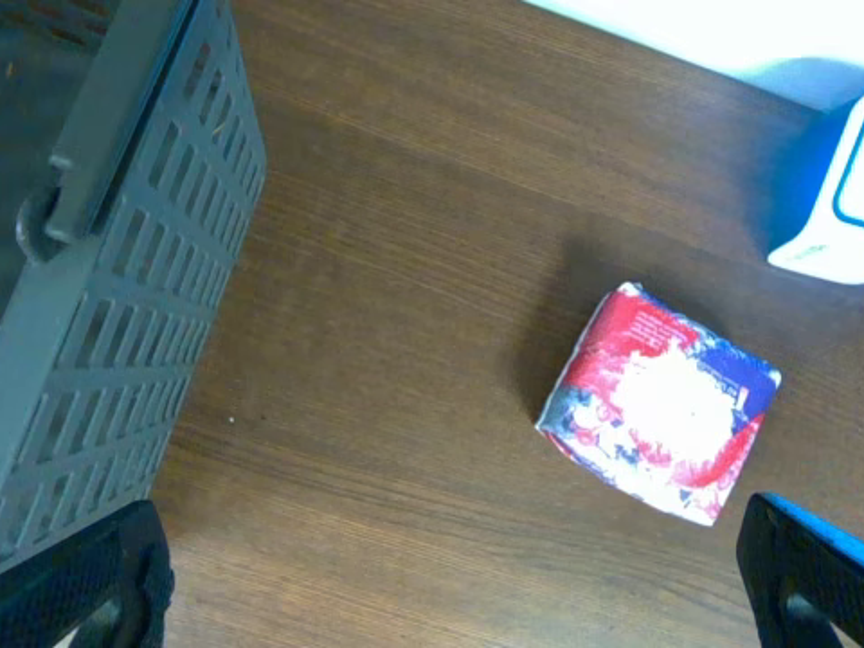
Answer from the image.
[request] By how much should the gripper move forward to bring its tips level with the grey basket @ x=72, y=141 in inches?
[reply] around 4.1 in
[request] Side of the grey basket @ x=72, y=141 with respect to the end effector: left or right?
[reply] left
